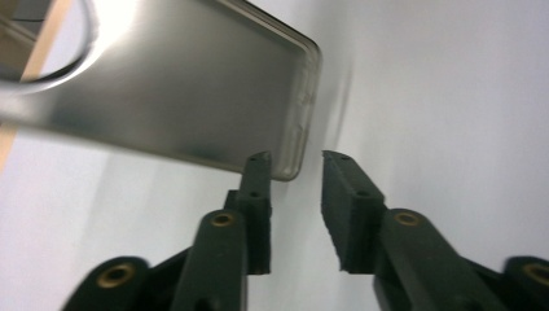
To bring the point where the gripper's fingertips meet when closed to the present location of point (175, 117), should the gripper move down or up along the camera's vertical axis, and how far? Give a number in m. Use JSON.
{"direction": "up", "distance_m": 0.025}

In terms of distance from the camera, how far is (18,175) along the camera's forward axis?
304 millimetres

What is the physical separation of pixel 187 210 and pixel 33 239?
0.581 ft

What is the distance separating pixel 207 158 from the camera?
0.458 feet

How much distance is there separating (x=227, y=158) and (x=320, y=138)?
2.85 inches

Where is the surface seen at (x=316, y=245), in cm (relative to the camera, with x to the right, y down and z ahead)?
(2.5, 5.4, 17.0)

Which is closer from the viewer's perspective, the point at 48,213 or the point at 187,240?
the point at 187,240

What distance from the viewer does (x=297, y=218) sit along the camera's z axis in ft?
0.59

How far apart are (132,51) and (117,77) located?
1.3 centimetres

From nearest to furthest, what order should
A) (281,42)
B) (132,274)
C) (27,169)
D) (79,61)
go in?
1. (132,274)
2. (79,61)
3. (281,42)
4. (27,169)

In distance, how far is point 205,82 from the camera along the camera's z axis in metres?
0.14

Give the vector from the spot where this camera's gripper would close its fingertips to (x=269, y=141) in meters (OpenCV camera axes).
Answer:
(-0.012, -0.015, 0.044)

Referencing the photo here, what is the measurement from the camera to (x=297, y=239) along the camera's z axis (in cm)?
17.6

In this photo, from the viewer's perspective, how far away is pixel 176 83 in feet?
0.43

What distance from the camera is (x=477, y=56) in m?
0.17

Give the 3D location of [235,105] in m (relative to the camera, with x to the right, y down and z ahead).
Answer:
(-0.021, -0.026, 0.147)

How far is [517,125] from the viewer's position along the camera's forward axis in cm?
15.0

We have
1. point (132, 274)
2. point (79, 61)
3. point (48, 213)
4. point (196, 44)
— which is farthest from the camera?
point (48, 213)

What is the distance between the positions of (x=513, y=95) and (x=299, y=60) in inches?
4.75

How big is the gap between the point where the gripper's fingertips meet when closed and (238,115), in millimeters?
53

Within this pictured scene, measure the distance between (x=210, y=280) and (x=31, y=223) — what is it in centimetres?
31.8

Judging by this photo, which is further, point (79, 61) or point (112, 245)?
point (112, 245)

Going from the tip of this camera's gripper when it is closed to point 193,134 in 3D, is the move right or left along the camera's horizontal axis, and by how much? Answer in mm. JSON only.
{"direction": "left", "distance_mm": 49}

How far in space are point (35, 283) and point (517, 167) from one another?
36.9cm

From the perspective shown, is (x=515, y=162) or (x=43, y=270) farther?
(x=43, y=270)

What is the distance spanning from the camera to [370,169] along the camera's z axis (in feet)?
0.56

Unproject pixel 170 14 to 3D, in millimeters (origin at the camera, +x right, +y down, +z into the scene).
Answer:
(-48, -65, 128)
